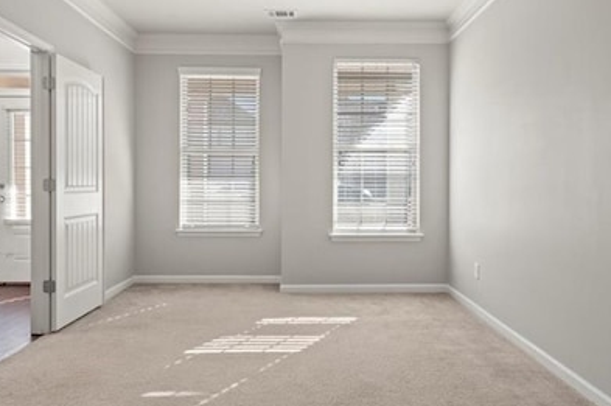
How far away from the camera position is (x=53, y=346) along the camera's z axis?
13.8ft

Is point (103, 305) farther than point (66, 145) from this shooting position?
Yes

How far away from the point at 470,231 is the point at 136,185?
3674mm

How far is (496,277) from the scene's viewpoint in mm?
4604

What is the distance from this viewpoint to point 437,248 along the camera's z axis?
6134 millimetres

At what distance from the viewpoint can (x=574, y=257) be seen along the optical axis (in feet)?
10.8

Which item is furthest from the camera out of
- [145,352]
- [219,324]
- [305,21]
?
[305,21]

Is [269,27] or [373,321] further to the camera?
[269,27]

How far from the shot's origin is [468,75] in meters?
5.33

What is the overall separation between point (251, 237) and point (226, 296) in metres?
0.92

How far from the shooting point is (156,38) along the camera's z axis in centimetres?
651

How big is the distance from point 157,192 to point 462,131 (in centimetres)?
338

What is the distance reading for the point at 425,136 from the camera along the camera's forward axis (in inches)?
240

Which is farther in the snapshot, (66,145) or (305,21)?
(305,21)

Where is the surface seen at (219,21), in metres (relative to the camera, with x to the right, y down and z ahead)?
(-0.87, -1.85, 5.95)

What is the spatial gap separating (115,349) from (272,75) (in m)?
3.65

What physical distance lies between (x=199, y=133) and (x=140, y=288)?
1825mm

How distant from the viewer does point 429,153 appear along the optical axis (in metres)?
6.10

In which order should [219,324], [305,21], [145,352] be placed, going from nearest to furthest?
[145,352], [219,324], [305,21]

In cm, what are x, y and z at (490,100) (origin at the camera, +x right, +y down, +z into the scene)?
(149, -83, 472)

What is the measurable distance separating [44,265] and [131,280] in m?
2.09

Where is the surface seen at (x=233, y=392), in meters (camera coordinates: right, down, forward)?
(-0.39, 1.04, 3.27)

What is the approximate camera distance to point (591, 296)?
3117 mm
